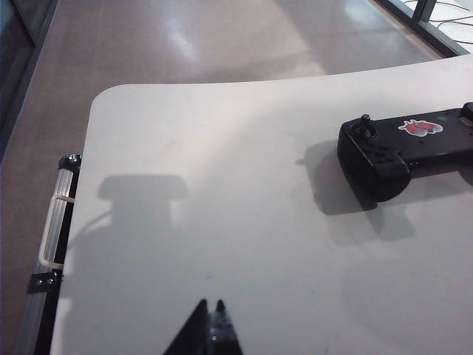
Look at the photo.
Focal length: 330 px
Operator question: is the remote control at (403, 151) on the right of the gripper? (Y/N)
Y

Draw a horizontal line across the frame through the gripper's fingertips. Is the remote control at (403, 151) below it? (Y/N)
N

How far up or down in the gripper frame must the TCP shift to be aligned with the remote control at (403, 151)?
down: 2.9 inches

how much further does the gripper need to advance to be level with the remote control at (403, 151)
10.8 inches

